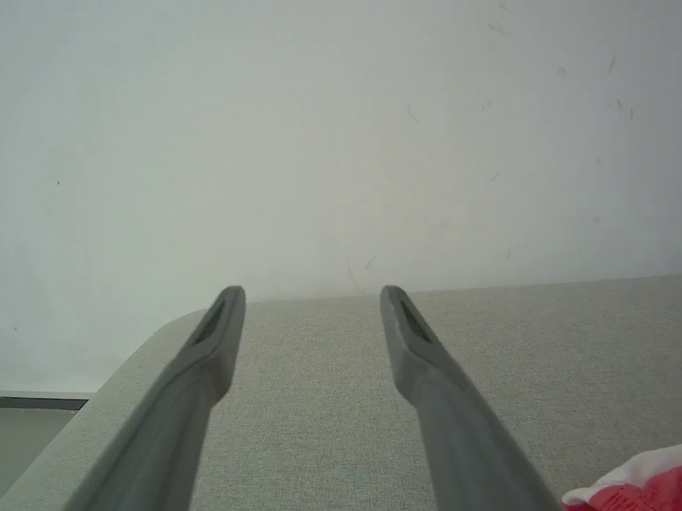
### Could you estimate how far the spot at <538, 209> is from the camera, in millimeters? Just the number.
558

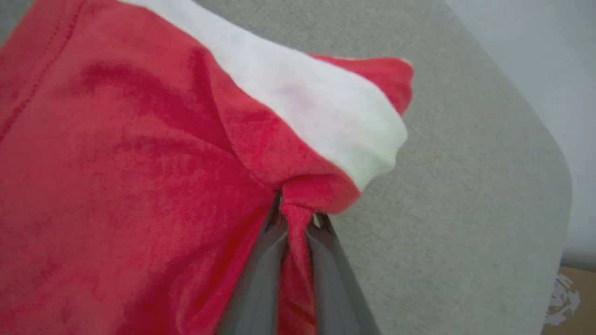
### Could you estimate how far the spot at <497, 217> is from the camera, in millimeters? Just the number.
166

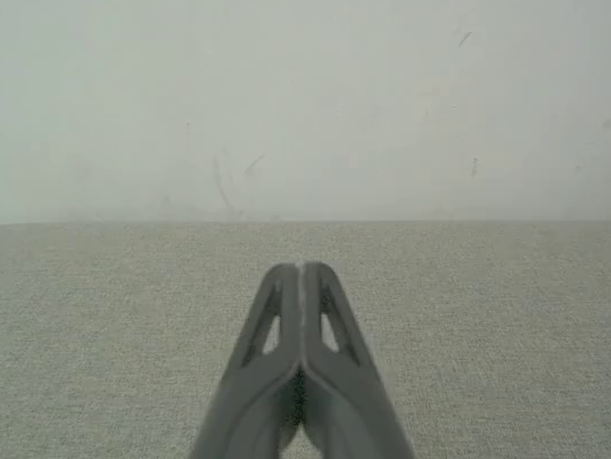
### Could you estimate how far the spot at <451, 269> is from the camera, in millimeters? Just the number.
379

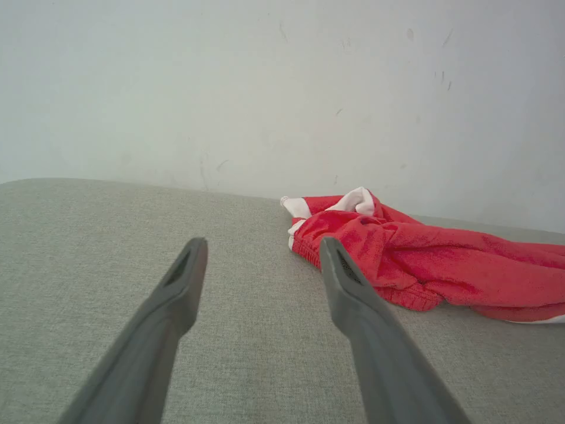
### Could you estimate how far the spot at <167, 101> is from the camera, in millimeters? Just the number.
503

